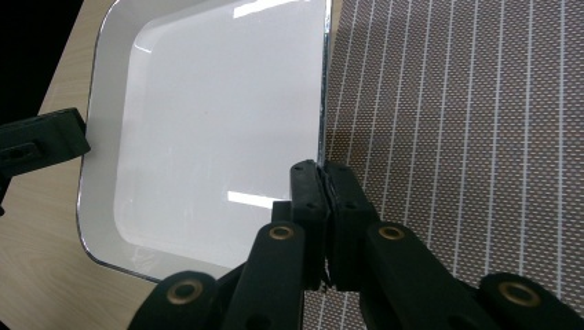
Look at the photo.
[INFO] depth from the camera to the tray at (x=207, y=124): 17.2 cm
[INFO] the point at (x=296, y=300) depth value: 4.9 cm
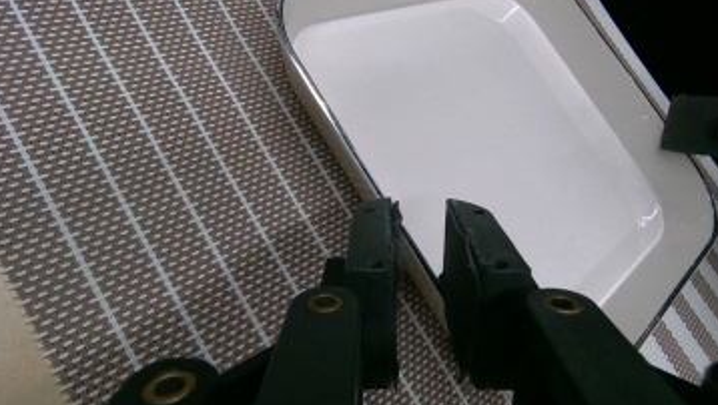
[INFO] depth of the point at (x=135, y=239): 10.3 cm
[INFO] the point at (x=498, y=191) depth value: 15.4 cm
